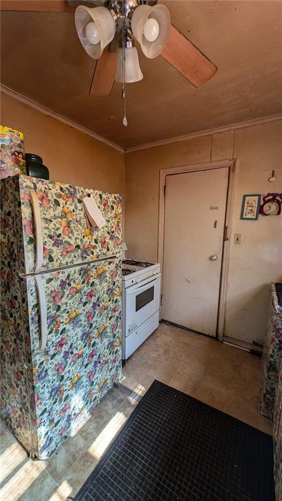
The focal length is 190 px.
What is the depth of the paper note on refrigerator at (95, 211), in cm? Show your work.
Edge pixels: (84, 196), (101, 228)
Real size ≈ 22.3 cm
Size in pixels = √((101 − 84)² + (228 − 196)²) = 36 px
Depth = focal length × real size / size in pixels = 190 × 22.3 / 36 = 117.7 cm
